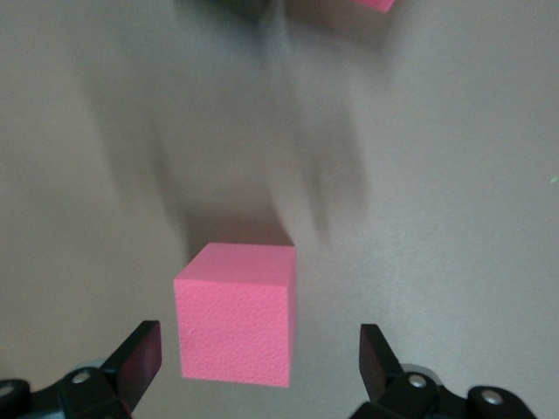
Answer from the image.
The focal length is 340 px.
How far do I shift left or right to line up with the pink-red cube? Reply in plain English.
Best guess: 0.5 inches to the left.

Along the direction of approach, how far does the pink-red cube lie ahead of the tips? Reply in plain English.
That'd be 0.3 inches.

